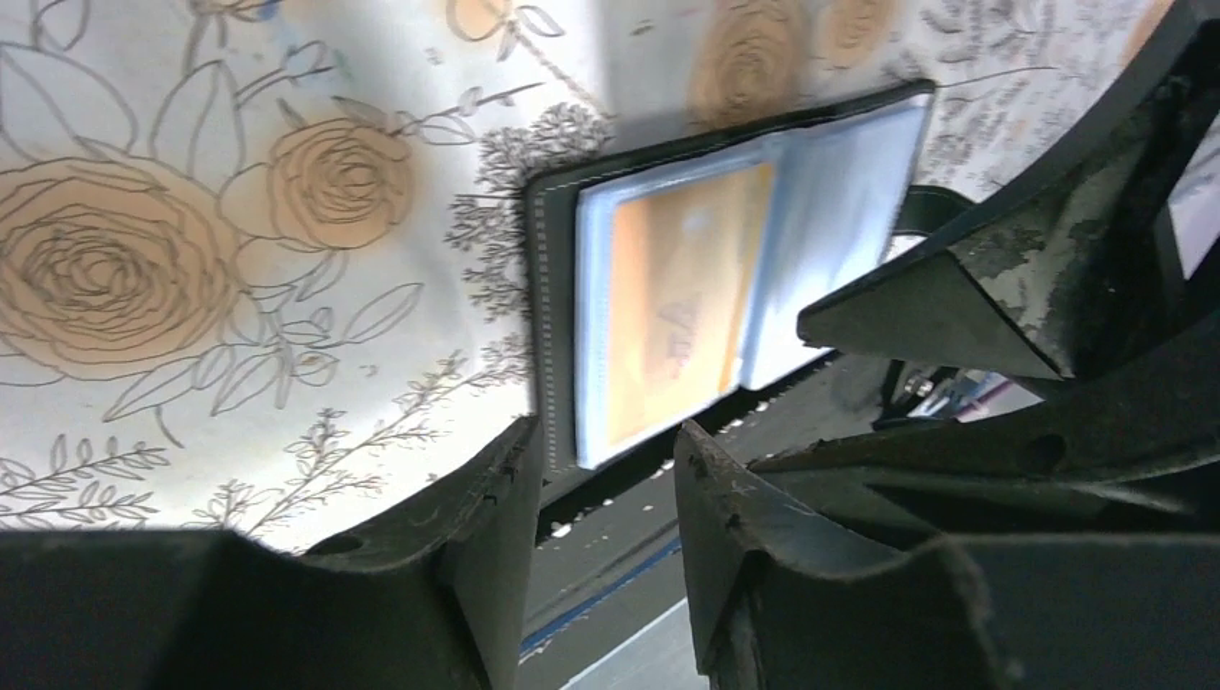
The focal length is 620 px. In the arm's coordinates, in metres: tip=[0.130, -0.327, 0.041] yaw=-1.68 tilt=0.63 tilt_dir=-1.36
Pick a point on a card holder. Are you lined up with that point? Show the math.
Card holder: pixel (570, 269)
Going straight down, the gripper lands at: (541, 362)
Error right in the picture ~ 0.008 m
Error up in the picture ~ 0.027 m
Picture right, in the arm's axes = (cos(yaw), sin(yaw)) = (cos(-1.68), sin(-1.68)) = (-0.109, -0.994)
Picture up, in the arm's axes = (-sin(yaw), cos(yaw)) = (0.994, -0.109)
Move = error right * picture right + error up * picture up = 0.008 * (-0.109, -0.994) + 0.027 * (0.994, -0.109) = (0.026, -0.011) m
Target = tip + move = (0.130, -0.327) + (0.026, -0.011) = (0.156, -0.338) m
Distance to move = sqrt(0.026**2 + (-0.011)**2) = 0.028 m
Lined up (within 0.02 m)? 0.028 >= 0.02, so no
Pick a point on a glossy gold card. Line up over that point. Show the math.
Glossy gold card: pixel (688, 230)
Going straight down, the gripper lands at: (541, 362)
Error right in the picture ~ 0.044 m
Error up in the picture ~ 0.028 m
Picture right, in the arm's axes = (cos(yaw), sin(yaw)) = (cos(-1.68), sin(-1.68)) = (-0.109, -0.994)
Picture up, in the arm's axes = (-sin(yaw), cos(yaw)) = (0.994, -0.109)
Move = error right * picture right + error up * picture up = 0.044 * (-0.109, -0.994) + 0.028 * (0.994, -0.109) = (0.023, -0.047) m
Target = tip + move = (0.130, -0.327) + (0.023, -0.047) = (0.153, -0.374) m
Distance to move = sqrt(0.023**2 + (-0.047)**2) = 0.052 m
Lined up already (within 0.02 m)? 0.052 >= 0.02, so no
